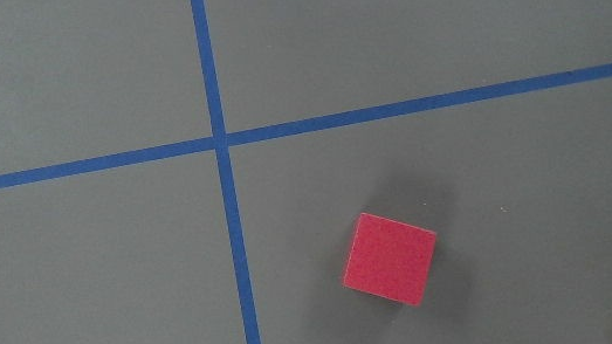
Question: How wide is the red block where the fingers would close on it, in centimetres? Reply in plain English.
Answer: 5.2 cm

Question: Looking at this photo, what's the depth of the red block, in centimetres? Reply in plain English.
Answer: About 35.3 cm from the camera.

